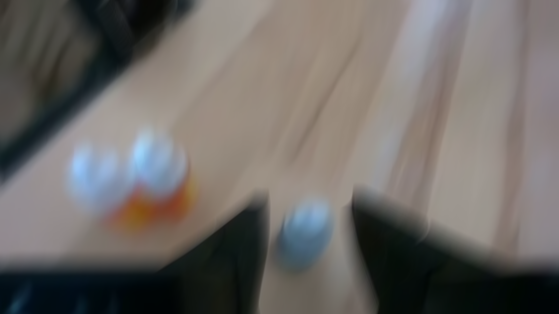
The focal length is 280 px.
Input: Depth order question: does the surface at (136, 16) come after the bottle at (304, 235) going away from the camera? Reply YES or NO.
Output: YES
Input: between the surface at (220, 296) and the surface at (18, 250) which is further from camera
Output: As for the surface at (220, 296) and the surface at (18, 250), the farther away is the surface at (18, 250).
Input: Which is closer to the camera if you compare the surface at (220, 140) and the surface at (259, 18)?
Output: Depth-wise, of the surface at (220, 140) and the surface at (259, 18), the nearer is the surface at (220, 140).
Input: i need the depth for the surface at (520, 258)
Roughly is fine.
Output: The range from the camera to the surface at (520, 258) is 0.14 meters.
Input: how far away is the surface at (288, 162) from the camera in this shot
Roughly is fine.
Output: By my estimate, the surface at (288, 162) is 0.15 meters from the camera.
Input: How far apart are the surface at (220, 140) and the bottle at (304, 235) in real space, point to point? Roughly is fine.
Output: From the surface at (220, 140) to the bottle at (304, 235) it is 0.07 meters.
